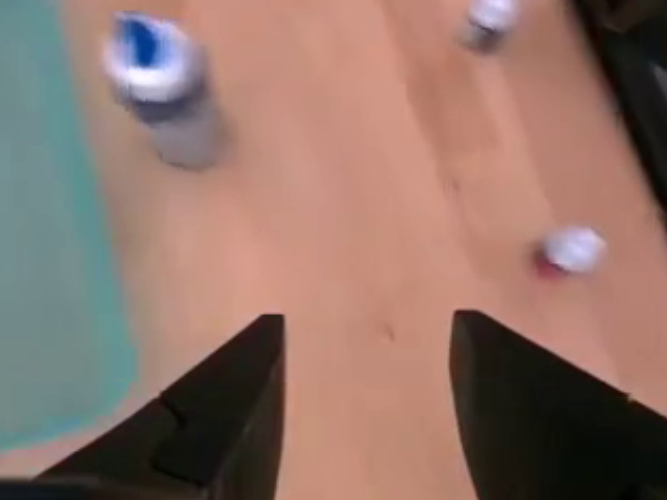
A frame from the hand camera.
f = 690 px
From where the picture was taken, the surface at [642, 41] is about 330 millimeters away.
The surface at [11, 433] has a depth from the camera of 305 millimeters.
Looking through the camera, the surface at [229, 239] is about 325 millimeters away.
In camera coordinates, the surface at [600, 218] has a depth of 337 millimeters.
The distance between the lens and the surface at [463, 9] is 352 millimeters.
